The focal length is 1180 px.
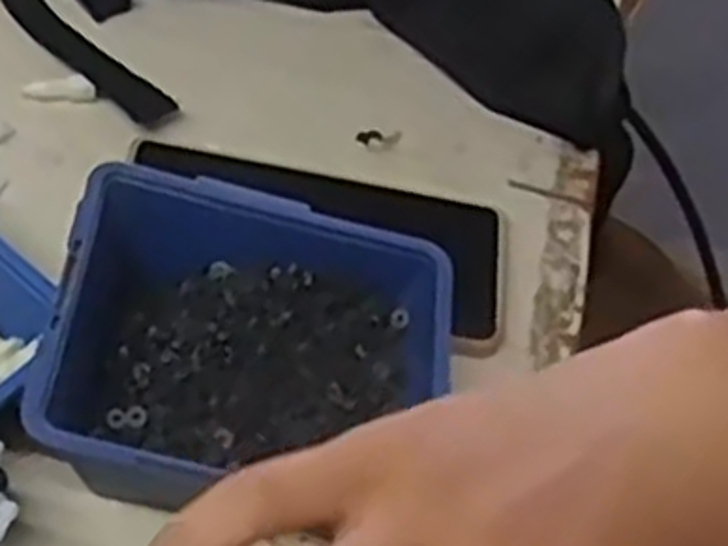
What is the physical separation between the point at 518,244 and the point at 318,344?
0.123 m

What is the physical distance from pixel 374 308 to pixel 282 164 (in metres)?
0.116

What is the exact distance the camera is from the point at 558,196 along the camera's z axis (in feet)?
1.788

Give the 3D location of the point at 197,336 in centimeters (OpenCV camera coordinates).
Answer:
(-6.1, 2.3, 42.7)

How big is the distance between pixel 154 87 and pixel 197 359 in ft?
0.540

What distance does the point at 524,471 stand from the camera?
24.5cm

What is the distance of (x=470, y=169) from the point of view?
1.771 ft

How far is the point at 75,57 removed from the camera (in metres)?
0.537

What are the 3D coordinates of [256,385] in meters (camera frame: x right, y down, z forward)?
(-0.039, 0.040, 0.424)

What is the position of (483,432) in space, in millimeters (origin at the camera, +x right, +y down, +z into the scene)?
(24, 33, 252)

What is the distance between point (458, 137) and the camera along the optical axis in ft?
1.811

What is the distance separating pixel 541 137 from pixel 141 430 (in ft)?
0.830

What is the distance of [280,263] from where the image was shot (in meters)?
0.444

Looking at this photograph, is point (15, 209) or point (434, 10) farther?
point (434, 10)

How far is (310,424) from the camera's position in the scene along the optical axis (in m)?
0.422

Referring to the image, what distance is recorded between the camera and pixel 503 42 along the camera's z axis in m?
0.551

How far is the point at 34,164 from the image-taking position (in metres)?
0.503

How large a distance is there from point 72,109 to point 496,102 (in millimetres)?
199

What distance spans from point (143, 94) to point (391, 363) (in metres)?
0.179
